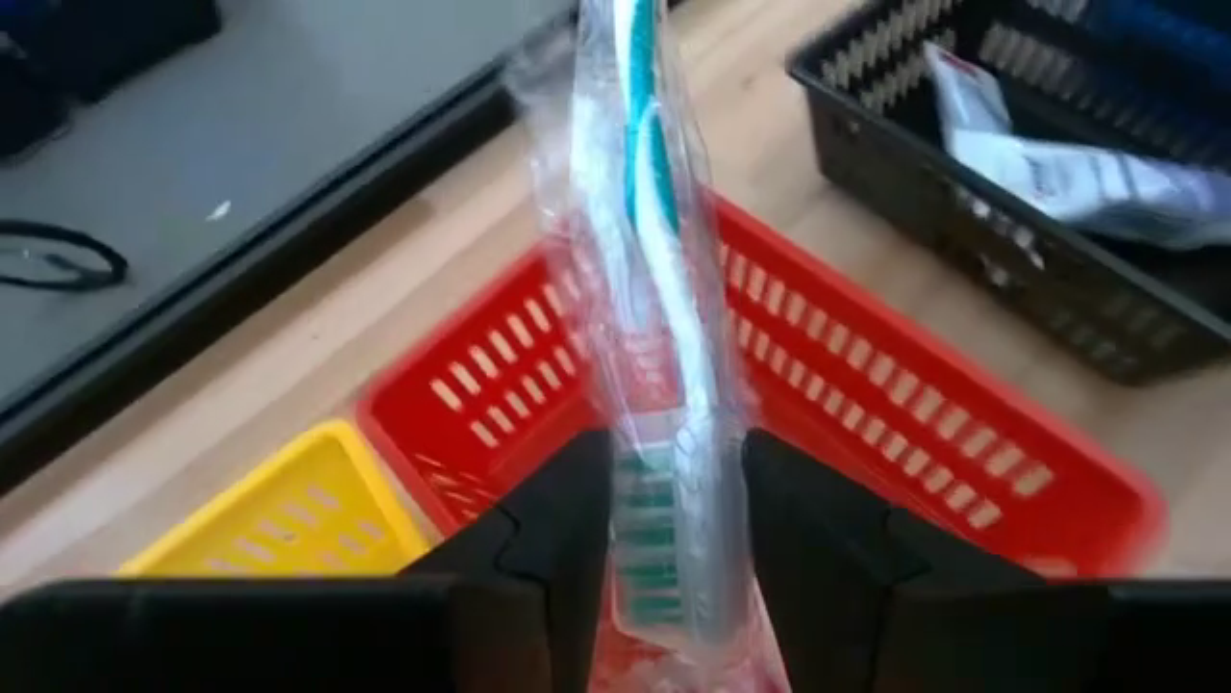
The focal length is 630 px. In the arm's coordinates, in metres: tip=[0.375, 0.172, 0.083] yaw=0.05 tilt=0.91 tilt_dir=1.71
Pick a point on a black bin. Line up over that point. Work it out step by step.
Black bin: pixel (1130, 301)
Where the gripper would land: (678, 461)
Error right in the picture ~ 0.116 m
Error up in the picture ~ 0.052 m
Picture right, in the arm's axes = (cos(yaw), sin(yaw)) = (cos(0.05), sin(0.05)) = (0.999, 0.050)
Picture up, in the arm's axes = (-sin(yaw), cos(yaw)) = (-0.050, 0.999)
Move = error right * picture right + error up * picture up = 0.116 * (0.999, 0.050) + 0.052 * (-0.050, 0.999) = (0.113, 0.058) m
Target = tip + move = (0.375, 0.172) + (0.113, 0.058) = (0.488, 0.230) m
Length of the move = sqrt(0.113**2 + 0.058**2) = 0.127 m
Already lined up (within 0.02 m)? 0.127 >= 0.02, so no
